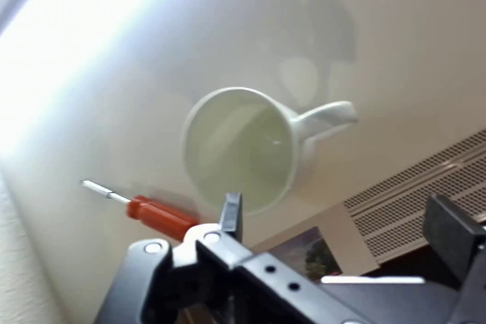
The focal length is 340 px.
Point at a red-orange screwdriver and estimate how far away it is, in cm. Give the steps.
Position in the image: (161, 218)
Opposite edges: (132, 218), (142, 196)
Size in the image = √((142 − 132)² + (218 − 196)²) = 24 px
True size ≈ 2.7 cm
Distance from the camera = focal length × true size ÷ size in the image = 340 × 2.7 ÷ 24 = 38.3 cm
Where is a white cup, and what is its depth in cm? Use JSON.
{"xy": [248, 136], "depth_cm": 32.0}
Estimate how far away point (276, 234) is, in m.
0.35
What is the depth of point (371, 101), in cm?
30.2
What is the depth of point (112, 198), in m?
0.42
